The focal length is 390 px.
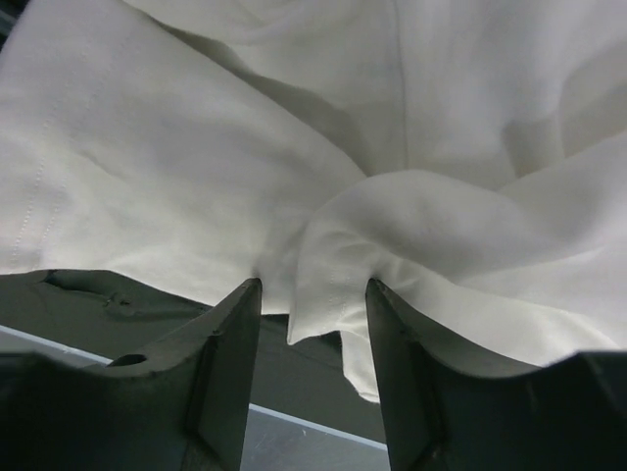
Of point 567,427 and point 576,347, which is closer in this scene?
point 567,427

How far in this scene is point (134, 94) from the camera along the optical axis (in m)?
0.101

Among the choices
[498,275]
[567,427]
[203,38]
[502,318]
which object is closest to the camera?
[567,427]

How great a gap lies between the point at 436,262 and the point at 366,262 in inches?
0.88

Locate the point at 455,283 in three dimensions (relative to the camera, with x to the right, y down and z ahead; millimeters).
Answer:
(46, 15, 129)

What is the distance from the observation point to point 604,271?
0.124 m

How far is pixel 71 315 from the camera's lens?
16.3 centimetres

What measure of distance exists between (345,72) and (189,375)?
0.085 metres

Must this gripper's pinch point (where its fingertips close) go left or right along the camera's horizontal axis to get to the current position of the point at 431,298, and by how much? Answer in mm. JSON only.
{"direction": "right", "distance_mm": 45}

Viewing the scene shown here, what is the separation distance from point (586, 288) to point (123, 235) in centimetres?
15.6

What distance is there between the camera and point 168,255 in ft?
0.429

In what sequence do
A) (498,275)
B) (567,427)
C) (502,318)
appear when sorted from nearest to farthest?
(567,427)
(498,275)
(502,318)

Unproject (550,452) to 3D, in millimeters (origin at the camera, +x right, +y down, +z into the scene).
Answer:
(23, 21, 38)

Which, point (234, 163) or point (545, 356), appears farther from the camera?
point (545, 356)

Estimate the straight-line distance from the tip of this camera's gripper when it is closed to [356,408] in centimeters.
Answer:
10.2

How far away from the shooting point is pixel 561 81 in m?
0.105

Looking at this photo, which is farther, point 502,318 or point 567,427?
point 502,318

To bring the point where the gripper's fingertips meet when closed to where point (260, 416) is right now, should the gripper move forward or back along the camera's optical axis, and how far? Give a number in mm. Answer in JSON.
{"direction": "forward", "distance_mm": 68}

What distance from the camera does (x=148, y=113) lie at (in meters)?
0.104

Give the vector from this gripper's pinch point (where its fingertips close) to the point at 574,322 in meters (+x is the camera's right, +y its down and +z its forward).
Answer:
(0.103, 0.013, 0.001)

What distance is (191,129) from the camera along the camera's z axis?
107 mm

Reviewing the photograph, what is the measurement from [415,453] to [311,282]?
0.066 meters

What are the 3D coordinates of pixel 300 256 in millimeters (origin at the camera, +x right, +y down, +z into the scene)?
(-6, 6, 128)

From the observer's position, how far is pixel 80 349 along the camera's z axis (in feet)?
0.583

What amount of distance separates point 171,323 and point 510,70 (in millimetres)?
155

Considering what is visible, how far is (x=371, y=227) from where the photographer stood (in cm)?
11.8

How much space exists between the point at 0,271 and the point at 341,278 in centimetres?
11.3
